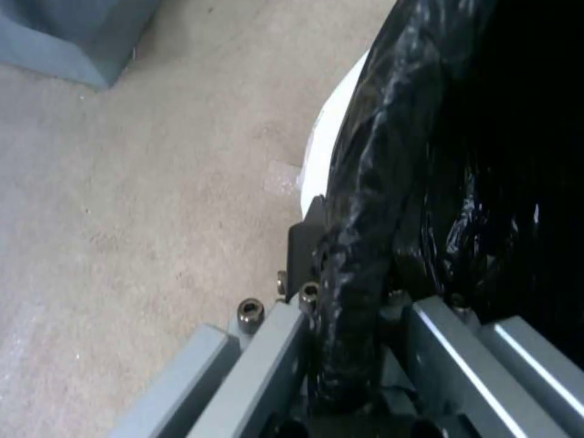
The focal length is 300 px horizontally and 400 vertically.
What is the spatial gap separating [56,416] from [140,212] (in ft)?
0.826

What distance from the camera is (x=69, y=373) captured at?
17.41 inches

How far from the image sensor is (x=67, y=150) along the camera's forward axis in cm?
58.0

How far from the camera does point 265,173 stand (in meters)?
0.502

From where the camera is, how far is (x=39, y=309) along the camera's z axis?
1.584 feet

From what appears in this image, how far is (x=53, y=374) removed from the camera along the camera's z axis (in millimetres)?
445

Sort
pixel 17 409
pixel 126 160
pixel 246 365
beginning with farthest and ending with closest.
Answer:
pixel 126 160 → pixel 17 409 → pixel 246 365

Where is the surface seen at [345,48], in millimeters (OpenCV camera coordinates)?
(100, -244, 557)

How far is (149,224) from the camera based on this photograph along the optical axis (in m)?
0.502

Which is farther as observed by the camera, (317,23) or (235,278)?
(317,23)

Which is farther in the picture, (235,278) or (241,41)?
(241,41)

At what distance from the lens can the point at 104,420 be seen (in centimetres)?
41.5

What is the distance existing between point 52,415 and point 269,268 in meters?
0.352

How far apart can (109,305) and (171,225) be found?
13.3cm

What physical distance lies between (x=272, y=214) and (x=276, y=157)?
79 mm

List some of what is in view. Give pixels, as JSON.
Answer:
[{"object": "white wall", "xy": [326, 146]}]

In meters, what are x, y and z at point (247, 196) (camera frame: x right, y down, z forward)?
(-0.073, -0.032, 0.494)

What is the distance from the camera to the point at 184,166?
528mm
